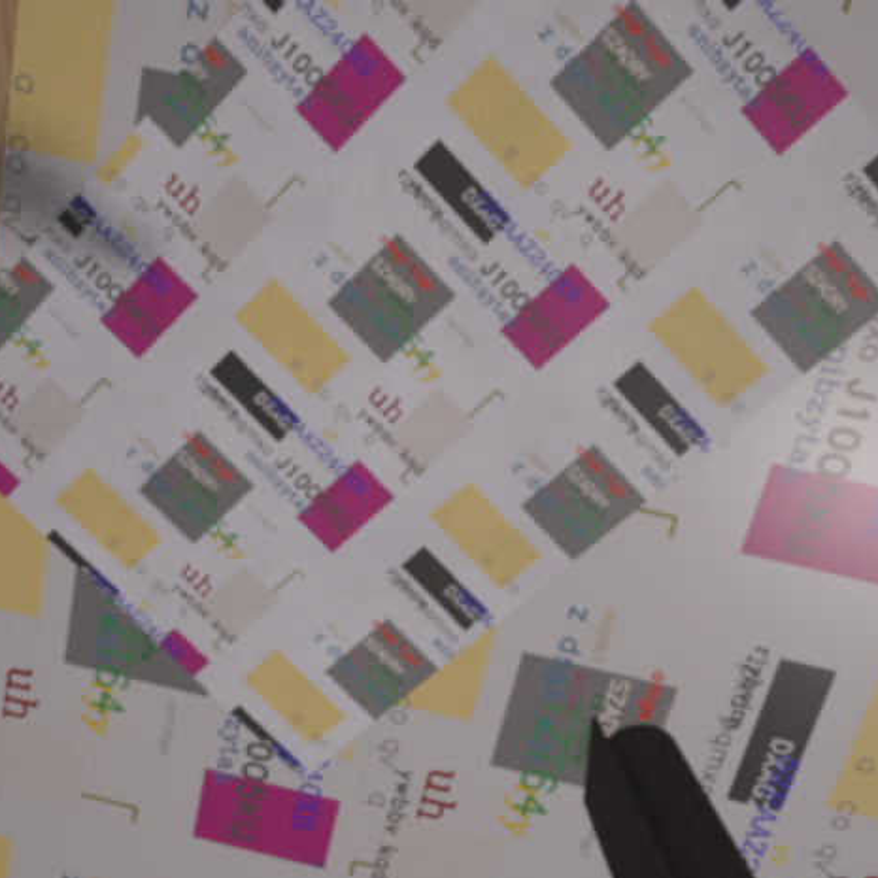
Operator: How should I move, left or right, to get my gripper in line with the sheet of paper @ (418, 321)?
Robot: Right!
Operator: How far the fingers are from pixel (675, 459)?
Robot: 219 mm from the fingertips.
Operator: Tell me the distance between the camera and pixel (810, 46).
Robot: About 258 mm.
